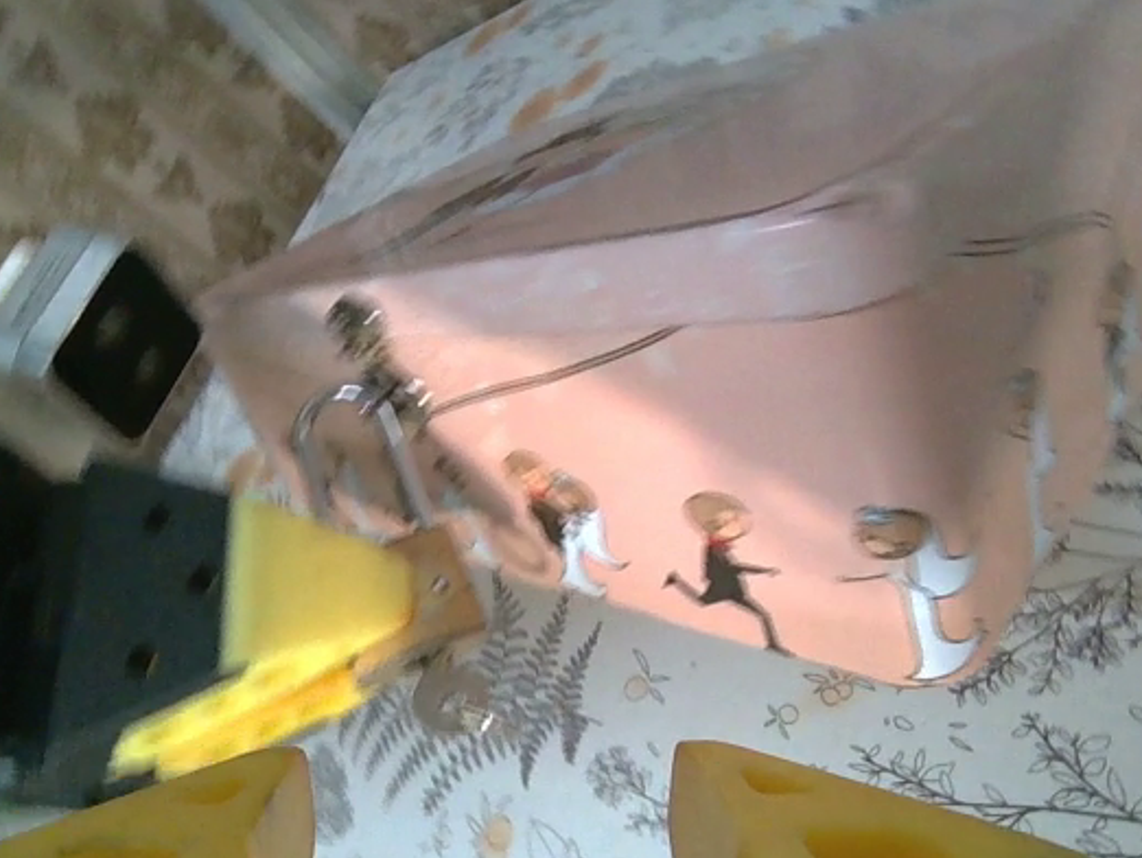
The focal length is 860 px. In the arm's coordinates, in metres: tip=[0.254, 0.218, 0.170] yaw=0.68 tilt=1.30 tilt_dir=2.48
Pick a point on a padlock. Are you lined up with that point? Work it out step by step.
Padlock: pixel (434, 640)
Going straight down, the gripper lands: below the picture
Error right in the picture ≈ -0.044 m
Error up in the picture ≈ 0.056 m
Picture right, in the arm's axes = (cos(yaw), sin(yaw)) = (cos(0.68), sin(0.68)) = (0.778, 0.629)
Picture up, in the arm's axes = (-sin(yaw), cos(yaw)) = (-0.629, 0.778)
Move = error right · picture right + error up · picture up = -0.044 · (0.778, 0.629) + 0.056 · (-0.629, 0.778) = (-0.069, 0.016) m
New position = tip + move = (0.254, 0.218) + (-0.069, 0.016) = (0.185, 0.234) m
Length of the move = √((-0.069)² + 0.016²) = 0.071 m
Lined up (within 0.02 m)? 0.071 ≥ 0.02, so no
